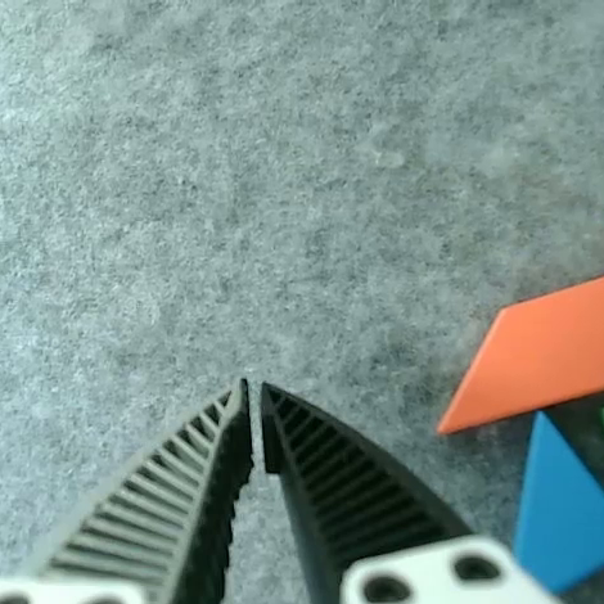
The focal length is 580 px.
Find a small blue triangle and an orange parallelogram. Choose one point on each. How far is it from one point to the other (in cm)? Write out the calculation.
Small blue triangle: at (564, 508), depth ≈ 12.4 cm
Orange parallelogram: at (584, 337), depth ≈ 13.2 cm
Offset across the image ≈ 3.7 cm
Depth offset = 13.2 - 12.4 = 0.8 cm
Straight-line distance = sqrt(offset across the image^2 + depth offset^2) = sqrt(3.7^2 + 0.8^2) = 3.8 cm
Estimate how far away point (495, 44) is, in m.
0.17
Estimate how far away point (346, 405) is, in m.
0.16
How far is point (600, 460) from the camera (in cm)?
13.7
